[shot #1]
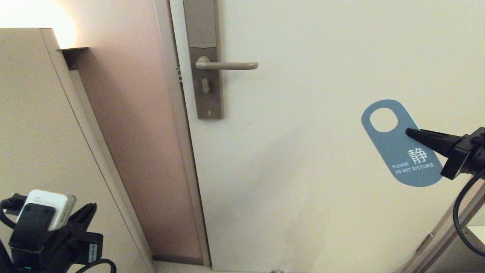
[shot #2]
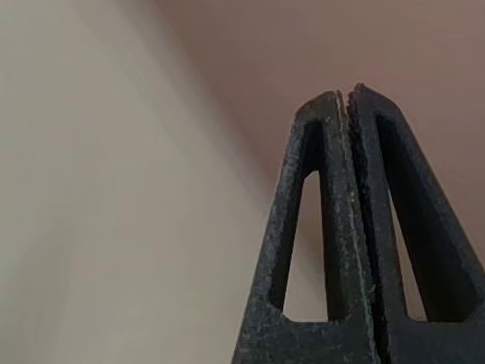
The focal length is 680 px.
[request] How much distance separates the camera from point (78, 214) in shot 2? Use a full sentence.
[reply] The distance between the camera and point (78, 214) in shot 2 comes out to 386 mm.
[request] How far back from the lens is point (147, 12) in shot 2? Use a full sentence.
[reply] Point (147, 12) in shot 2 lies at roughly 476 mm from the camera.
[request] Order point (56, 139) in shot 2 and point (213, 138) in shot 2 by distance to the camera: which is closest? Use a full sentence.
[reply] Looking at point (56, 139) in shot 2 and point (213, 138) in shot 2, what sits nearer the lens is point (56, 139) in shot 2.
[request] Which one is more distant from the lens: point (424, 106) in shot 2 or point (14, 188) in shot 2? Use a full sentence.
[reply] As for point (424, 106) in shot 2 and point (14, 188) in shot 2, the farther away is point (424, 106) in shot 2.
